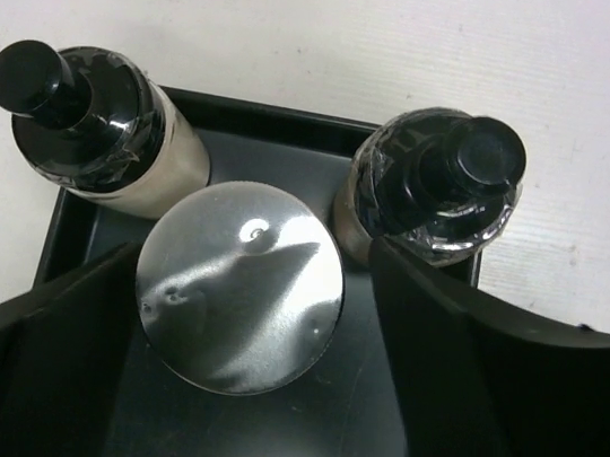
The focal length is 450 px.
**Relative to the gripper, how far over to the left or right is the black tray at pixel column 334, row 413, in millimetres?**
Right 41 mm

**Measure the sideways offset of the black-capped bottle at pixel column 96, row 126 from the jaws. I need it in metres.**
Left 0.059 m

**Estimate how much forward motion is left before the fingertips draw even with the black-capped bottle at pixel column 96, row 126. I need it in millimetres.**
Around 43 mm

